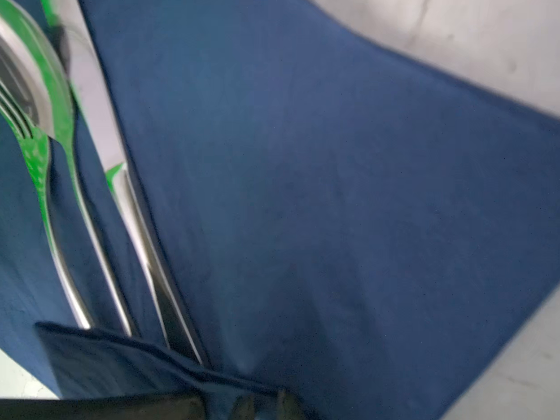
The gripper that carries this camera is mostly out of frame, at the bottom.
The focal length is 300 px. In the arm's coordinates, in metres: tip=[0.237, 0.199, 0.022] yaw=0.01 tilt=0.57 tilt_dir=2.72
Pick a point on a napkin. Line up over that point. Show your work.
Napkin: at (303, 210)
Going straight down, the gripper lands at: (262, 406)
Gap right in the picture ≈ 0.011 m
Gap up in the picture ≈ 0.059 m
Picture right, in the arm's axes = (cos(yaw), sin(yaw)) = (cos(0.01), sin(0.01)) = (1.000, 0.010)
Picture up, in the arm's axes = (-sin(yaw), cos(yaw)) = (-0.010, 1.000)
Move = gap right × picture right + gap up × picture up = 0.011 × (1.000, 0.010) + 0.059 × (-0.010, 1.000) = (0.010, 0.059) m
New position = tip + move = (0.237, 0.199) + (0.010, 0.059) = (0.247, 0.258) m
Distance to move = √(0.010² + 0.059²) = 0.060 m
Lined up to begin with (within 0.02 m)? 0.060 ≥ 0.02, so no
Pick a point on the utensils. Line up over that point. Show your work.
Utensils: at (15, 60)
Going straight down, the gripper lands at: (262, 406)
Gap right in the picture ≈ -0.090 m
Gap up in the picture ≈ 0.102 m
Picture right, in the arm's axes = (cos(yaw), sin(yaw)) = (cos(0.01), sin(0.01)) = (1.000, 0.010)
Picture up, in the arm's axes = (-sin(yaw), cos(yaw)) = (-0.010, 1.000)
Move = gap right × picture right + gap up × picture up = -0.090 × (1.000, 0.010) + 0.102 × (-0.010, 1.000) = (-0.091, 0.101) m
New position = tip + move = (0.237, 0.199) + (-0.091, 0.101) = (0.146, 0.300) m
Distance to move = √((-0.091)² + 0.101²) = 0.136 m
Lined up to begin with (within 0.02 m)? 0.136 ≥ 0.02, so no
